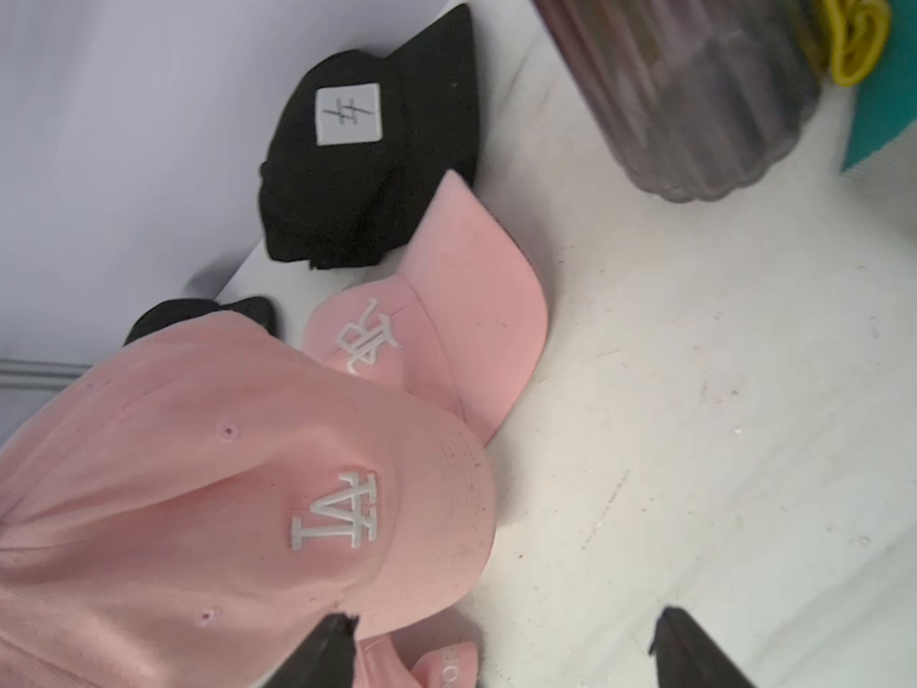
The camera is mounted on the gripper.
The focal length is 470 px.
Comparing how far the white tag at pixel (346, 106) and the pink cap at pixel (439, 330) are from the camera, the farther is the white tag.
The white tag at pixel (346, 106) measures 2 in across.
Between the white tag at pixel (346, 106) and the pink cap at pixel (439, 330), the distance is 8 in.
